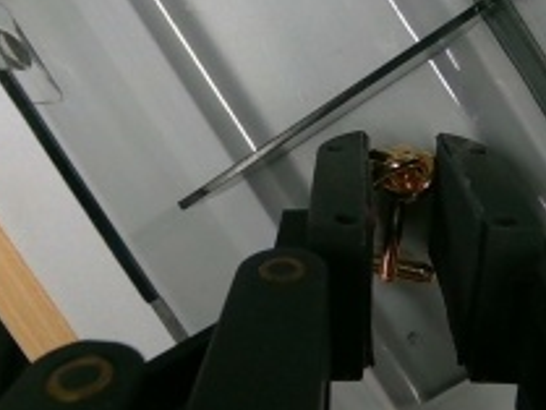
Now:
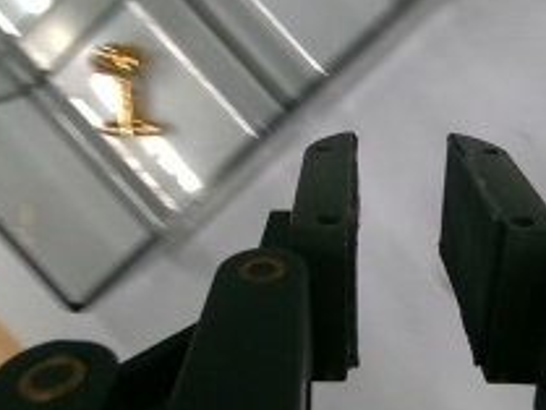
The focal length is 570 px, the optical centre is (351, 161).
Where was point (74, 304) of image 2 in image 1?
out of view
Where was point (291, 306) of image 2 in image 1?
on the gripper
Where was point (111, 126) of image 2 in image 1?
hidden
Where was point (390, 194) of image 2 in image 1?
out of view
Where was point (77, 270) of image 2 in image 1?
hidden
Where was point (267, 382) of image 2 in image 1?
on the gripper
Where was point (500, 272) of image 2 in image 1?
on the gripper
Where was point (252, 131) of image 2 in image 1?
out of view
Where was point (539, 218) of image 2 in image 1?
on the gripper
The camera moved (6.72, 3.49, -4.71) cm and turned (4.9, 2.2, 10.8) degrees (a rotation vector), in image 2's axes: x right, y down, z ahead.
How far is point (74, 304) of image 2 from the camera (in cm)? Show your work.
Match in image 1: out of view, so can't triangulate
Depth ≈ 16.5 cm
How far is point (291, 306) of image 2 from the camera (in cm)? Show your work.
Match in image 1: it moves with the camera, so can't triangulate
Depth ≈ 6.4 cm
